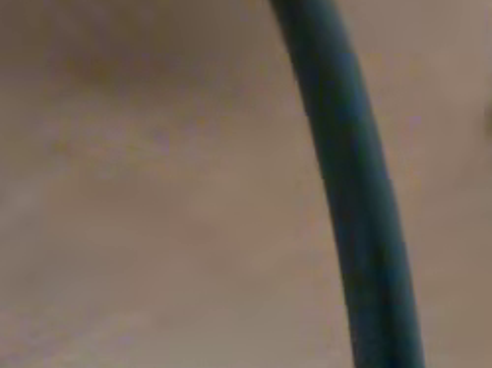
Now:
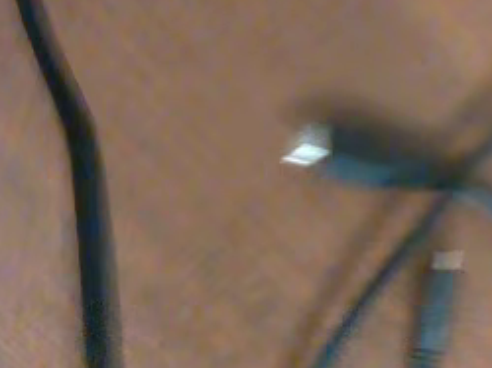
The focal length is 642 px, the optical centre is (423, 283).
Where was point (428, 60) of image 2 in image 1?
out of view
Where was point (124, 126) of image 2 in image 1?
out of view
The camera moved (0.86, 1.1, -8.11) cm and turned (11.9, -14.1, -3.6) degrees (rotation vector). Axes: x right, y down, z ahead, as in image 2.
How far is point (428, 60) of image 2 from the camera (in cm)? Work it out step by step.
Same point in image 1: out of view, so can't triangulate
Estimated depth ≈ 22.6 cm
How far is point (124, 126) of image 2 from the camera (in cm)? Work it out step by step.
Same point in image 1: out of view, so can't triangulate
Estimated depth ≈ 19.8 cm
